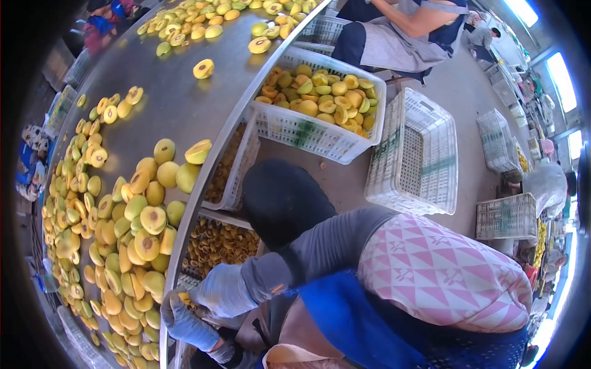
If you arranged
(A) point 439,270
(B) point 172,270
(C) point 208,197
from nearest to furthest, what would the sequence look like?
(A) point 439,270 → (B) point 172,270 → (C) point 208,197

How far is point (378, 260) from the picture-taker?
19.4 cm

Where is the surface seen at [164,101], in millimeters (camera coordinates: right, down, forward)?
(-421, -264, 407)

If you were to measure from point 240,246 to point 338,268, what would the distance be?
54.4cm

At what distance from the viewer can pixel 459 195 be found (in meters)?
0.985

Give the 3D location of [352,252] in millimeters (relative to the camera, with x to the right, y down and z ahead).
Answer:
(76, 99, 278)

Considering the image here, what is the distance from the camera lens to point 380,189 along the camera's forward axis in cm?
71.4

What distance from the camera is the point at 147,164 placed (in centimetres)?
33.7

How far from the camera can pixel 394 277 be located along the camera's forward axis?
5.95 inches

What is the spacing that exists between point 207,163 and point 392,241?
35.7cm

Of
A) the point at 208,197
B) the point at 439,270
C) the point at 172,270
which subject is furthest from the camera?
the point at 208,197

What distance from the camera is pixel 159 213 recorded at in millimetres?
319

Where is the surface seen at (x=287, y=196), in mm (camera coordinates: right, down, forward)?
(-27, 11, 310)

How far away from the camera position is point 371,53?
1.807 ft

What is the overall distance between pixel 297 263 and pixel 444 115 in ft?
3.347

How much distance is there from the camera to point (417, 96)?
2.249ft

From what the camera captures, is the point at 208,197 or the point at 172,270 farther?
the point at 208,197

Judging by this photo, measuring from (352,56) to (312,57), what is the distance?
170mm

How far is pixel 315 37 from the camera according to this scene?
2.843 ft

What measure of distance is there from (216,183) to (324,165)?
477 mm

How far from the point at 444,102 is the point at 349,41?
1127 millimetres
